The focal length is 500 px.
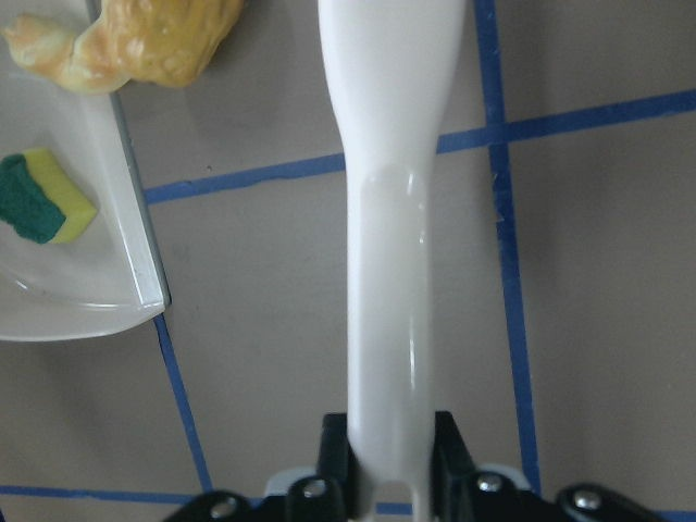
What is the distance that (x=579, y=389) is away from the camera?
289mm

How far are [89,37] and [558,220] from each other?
0.904ft

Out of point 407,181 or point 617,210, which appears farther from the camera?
point 617,210

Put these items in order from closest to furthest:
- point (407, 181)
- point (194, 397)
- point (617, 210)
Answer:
point (407, 181) → point (617, 210) → point (194, 397)

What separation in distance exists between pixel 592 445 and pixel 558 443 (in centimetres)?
1.9

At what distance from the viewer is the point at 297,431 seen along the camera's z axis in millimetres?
347

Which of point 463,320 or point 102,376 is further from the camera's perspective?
point 102,376

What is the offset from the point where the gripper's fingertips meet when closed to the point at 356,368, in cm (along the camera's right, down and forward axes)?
(-1.0, -3.2, -3.0)

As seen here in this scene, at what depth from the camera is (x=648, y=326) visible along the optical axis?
0.269 metres

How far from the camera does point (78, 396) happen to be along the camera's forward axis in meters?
0.393

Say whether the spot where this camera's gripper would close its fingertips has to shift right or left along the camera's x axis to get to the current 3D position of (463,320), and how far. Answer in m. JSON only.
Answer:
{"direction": "right", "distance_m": 0.053}

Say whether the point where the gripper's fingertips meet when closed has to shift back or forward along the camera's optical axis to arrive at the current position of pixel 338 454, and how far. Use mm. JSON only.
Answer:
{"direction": "back", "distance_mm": 29}

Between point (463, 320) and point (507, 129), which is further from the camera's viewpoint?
point (463, 320)

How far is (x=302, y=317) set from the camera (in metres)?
0.322

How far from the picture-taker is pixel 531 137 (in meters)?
0.257

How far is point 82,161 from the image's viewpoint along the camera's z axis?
12.98 inches

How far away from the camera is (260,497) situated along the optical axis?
37.3 cm

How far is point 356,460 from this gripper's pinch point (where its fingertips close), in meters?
0.034

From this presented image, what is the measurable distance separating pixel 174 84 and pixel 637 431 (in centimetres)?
31.9

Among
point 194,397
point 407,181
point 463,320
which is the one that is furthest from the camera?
point 194,397

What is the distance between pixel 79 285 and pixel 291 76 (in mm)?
219

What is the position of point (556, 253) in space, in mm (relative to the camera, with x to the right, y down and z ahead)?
(109, -2, 271)

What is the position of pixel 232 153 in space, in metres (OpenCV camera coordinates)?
(-0.073, -0.062, 0.301)

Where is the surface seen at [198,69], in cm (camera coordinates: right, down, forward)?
(-8.0, -9.7, 25.9)

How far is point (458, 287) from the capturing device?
0.951ft

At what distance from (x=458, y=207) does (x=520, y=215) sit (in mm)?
33

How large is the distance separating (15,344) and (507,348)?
372 mm
